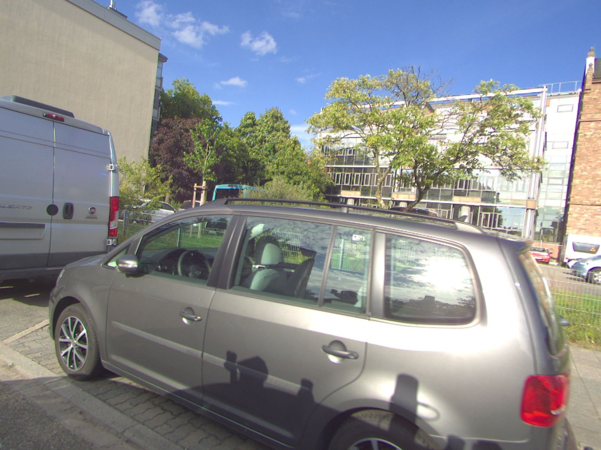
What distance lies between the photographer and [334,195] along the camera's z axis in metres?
50.2

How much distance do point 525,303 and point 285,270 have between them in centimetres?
148

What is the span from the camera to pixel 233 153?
39.8 meters

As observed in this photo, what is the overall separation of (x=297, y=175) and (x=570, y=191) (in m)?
29.1

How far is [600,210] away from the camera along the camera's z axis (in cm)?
3531

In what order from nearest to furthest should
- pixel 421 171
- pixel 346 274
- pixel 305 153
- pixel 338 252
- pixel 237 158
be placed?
pixel 338 252 → pixel 346 274 → pixel 421 171 → pixel 305 153 → pixel 237 158

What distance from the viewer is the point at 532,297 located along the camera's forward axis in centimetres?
167

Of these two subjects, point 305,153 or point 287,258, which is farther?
point 305,153

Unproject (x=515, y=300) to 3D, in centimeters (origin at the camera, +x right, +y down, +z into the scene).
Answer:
(96, 33, 168)

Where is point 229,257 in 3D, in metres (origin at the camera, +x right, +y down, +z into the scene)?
(-0.43, 0.19, 2.22)

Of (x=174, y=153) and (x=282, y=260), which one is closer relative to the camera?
(x=282, y=260)

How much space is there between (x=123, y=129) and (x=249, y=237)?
33273mm

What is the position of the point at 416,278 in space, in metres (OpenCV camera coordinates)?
(0.74, 0.33, 2.40)

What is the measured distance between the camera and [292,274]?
10.9ft

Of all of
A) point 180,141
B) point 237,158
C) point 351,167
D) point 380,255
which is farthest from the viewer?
point 351,167

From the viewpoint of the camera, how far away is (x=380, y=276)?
1.92 meters

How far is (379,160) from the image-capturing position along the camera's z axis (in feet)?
32.2

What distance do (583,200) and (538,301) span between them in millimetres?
43048

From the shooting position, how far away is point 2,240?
14.3 feet

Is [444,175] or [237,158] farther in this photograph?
[237,158]

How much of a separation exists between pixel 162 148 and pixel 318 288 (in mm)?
32619

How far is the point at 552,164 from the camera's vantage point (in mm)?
6658

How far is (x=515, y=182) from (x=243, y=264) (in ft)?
25.5
